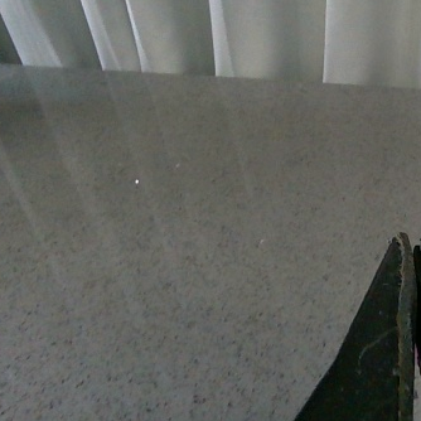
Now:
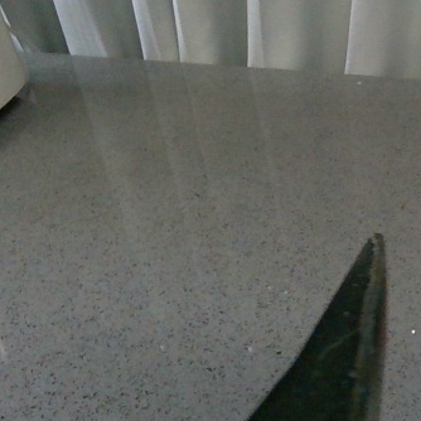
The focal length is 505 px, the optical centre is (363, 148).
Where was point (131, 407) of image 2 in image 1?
out of view
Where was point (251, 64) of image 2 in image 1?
[219, 73]
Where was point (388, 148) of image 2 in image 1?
[366, 177]
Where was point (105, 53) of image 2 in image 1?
[59, 63]
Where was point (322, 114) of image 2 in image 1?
[293, 134]
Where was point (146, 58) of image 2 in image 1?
[104, 68]
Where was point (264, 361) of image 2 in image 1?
out of view
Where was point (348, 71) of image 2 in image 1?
[326, 79]
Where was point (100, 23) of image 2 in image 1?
[50, 30]
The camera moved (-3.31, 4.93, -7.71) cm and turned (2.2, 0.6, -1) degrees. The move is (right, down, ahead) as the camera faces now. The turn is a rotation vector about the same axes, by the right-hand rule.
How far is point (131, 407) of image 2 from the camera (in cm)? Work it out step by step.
Match in image 1: out of view, so can't triangulate
Estimated depth ~ 31.4 cm
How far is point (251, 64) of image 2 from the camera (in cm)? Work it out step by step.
Match in image 1: (219, 73)
Lens distortion: small
With the camera's turn undone = (219, 73) rotated by (-2.2, -0.6, 1) degrees = (215, 90)
Shift in x = 215 - 251 = -36 px
Pixels from centre = 215 - 363 = -148 px
Depth = (focal length * move right - pixels from centre * move ahead) / shift = (505 * (-3.31) - (-148) * (-7.71)) / (-36) = (-1671.55 - 1141.08) / (-36) = -2812.63 / (-36) = 78.1 cm
